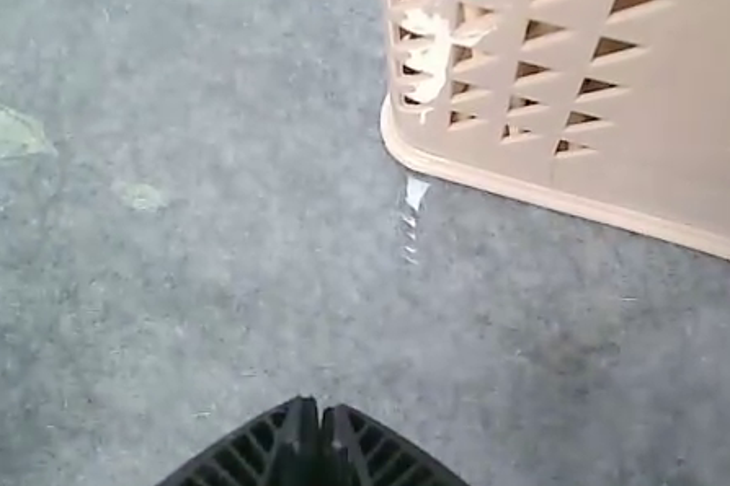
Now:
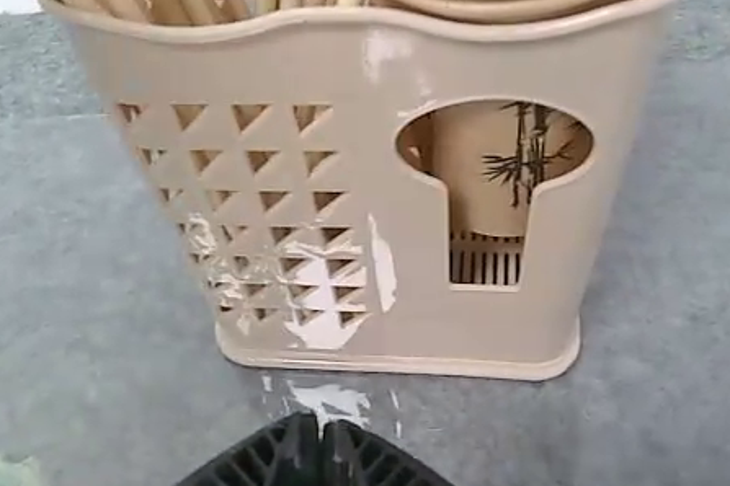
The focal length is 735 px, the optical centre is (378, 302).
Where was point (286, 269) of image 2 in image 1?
[518, 76]
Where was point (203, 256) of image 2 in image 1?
[413, 35]
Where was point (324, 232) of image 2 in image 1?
[600, 43]
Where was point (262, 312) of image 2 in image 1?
[455, 116]
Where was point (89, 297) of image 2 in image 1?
[235, 29]
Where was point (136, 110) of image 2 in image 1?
out of view
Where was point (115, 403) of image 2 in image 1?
[254, 173]
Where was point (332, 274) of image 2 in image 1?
[576, 96]
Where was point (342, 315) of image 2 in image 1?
[559, 144]
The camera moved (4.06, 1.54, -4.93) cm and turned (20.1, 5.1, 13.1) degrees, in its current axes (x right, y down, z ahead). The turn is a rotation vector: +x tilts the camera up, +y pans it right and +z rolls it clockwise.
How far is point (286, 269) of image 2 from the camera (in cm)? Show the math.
In image 1: (518, 76)
Lens distortion: small
With the camera's turn undone = (518, 76) rotated by (-20.1, -5.1, -13.1) degrees = (423, 323)
Parallax in x = 423 - 286 = 137 px
Pixels from centre = 423 - 378 = 45 px
Depth = (focal length * move right - pixels from centre * move ahead) / parallax = (735 * 4.06 - 45 * (-4.93)) / 137 = (2984.1 - (-221.85)) / 137 = 3205.95 / 137 = 23.4 cm
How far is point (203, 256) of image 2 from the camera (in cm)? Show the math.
In image 1: (413, 35)
Lens distortion: small
With the camera's turn undone = (413, 35) rotated by (-20.1, -5.1, -13.1) degrees = (318, 308)
Parallax in x = 318 - 203 = 115 px
Pixels from centre = 318 - 378 = -60 px
Depth = (focal length * move right - pixels from centre * move ahead) / parallax = (735 * 4.06 - (-60) * (-4.93)) / 115 = (2984.1 - 295.8) / 115 = 2688.3 / 115 = 23.4 cm
